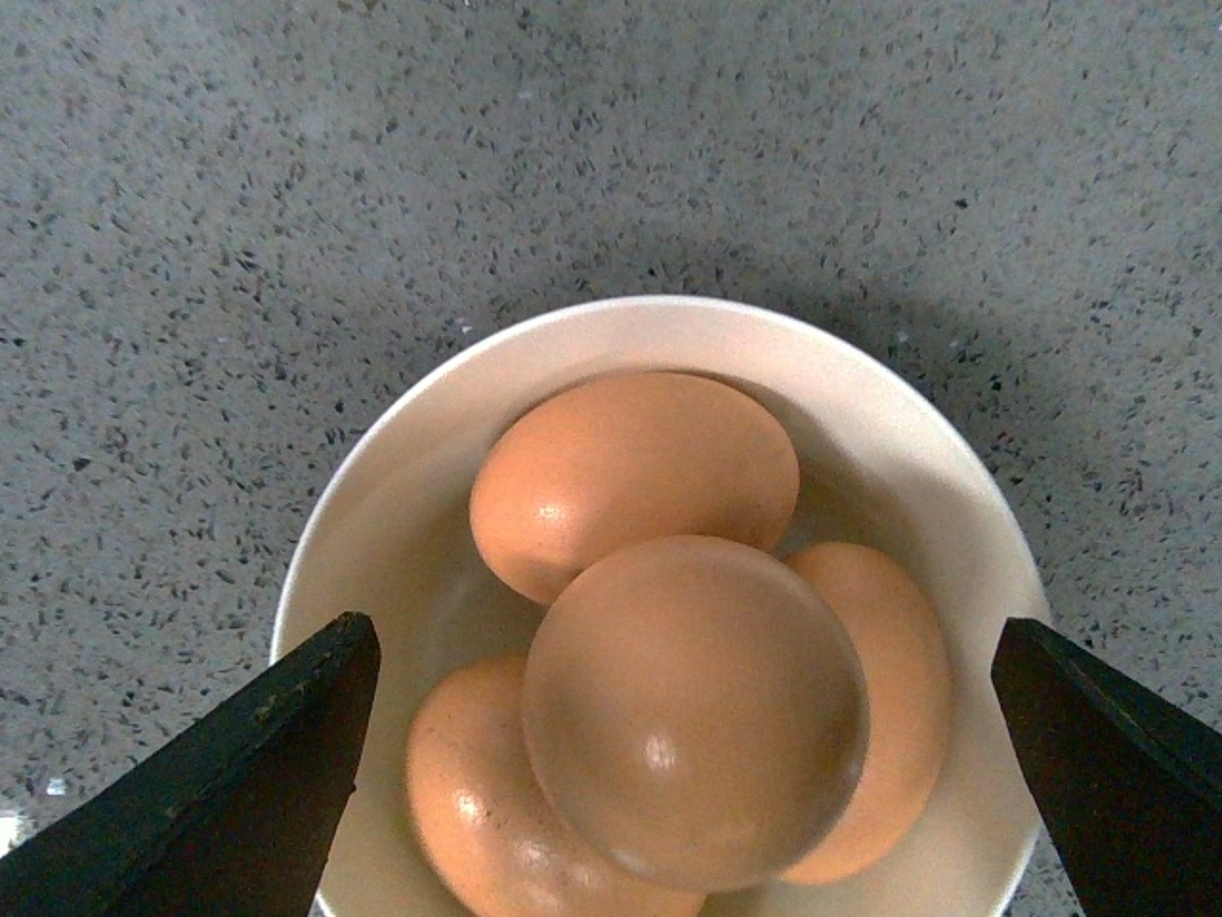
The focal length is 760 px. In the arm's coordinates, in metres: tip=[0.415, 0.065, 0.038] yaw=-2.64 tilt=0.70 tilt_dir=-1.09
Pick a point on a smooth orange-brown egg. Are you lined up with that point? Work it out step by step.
Smooth orange-brown egg: at (875, 600)
Going straight down, the gripper lands at: (671, 638)
Error right in the picture ≈ 0.034 m
Error up in the picture ≈ 0.006 m
Picture right, in the arm's axes = (cos(yaw), sin(yaw)) = (cos(-2.64), sin(-2.64)) = (-0.877, -0.481)
Picture up, in the arm's axes = (-sin(yaw), cos(yaw)) = (0.481, -0.877)
Move = error right × picture right + error up × picture up = 0.034 × (-0.877, -0.481) + 0.006 × (0.481, -0.877) = (-0.027, -0.022) m
Target = tip + move = (0.415, 0.065) + (-0.027, -0.022) = (0.388, 0.043) m
Distance to move = √((-0.027)² + (-0.022)²) = 0.035 m
Lined up (within 0.02 m)? 0.035 ≥ 0.02, so no
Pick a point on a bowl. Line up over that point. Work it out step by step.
Bowl: at (892, 482)
Going straight down, the gripper lands at: (671, 638)
Error right in the picture ≈ 0.039 m
Error up in the picture ≈ 0.025 m
Picture right, in the arm's axes = (cos(yaw), sin(yaw)) = (cos(-2.64), sin(-2.64)) = (-0.877, -0.481)
Picture up, in the arm's axes = (-sin(yaw), cos(yaw)) = (0.481, -0.877)
Move = error right × picture right + error up × picture up = 0.039 × (-0.877, -0.481) + 0.025 × (0.481, -0.877) = (-0.022, -0.041) m
Target = tip + move = (0.415, 0.065) + (-0.022, -0.041) = (0.393, 0.024) m
Distance to move = √((-0.022)² + (-0.041)²) = 0.047 m
Lined up already (within 0.02 m)? 0.047 ≥ 0.02, so no
